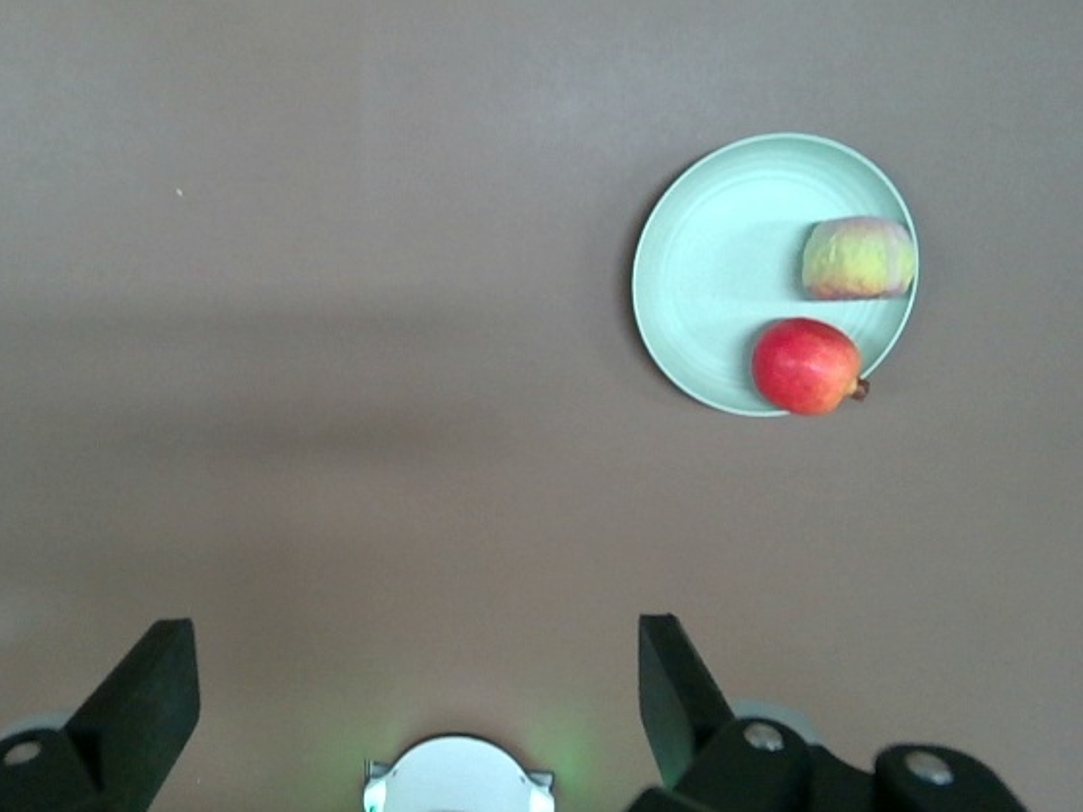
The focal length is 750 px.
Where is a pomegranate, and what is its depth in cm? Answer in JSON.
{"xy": [804, 363], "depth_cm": 56.9}
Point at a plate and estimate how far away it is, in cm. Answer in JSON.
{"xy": [719, 252], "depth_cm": 61.2}
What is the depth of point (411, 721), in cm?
73.0
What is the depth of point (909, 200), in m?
0.597
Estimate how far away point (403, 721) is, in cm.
73.1
